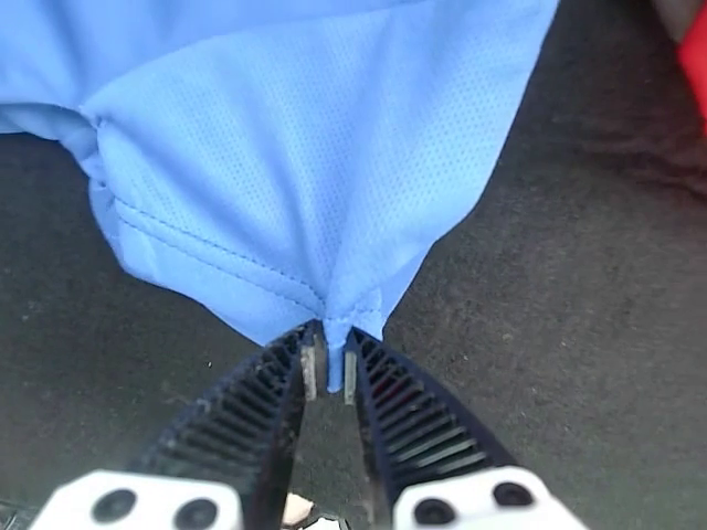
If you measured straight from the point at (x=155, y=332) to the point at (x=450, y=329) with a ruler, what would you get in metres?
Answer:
0.123 metres
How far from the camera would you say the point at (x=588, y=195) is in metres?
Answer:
0.177 metres
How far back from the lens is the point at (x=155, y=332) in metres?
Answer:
0.212 metres
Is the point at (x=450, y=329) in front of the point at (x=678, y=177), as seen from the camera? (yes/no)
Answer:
no
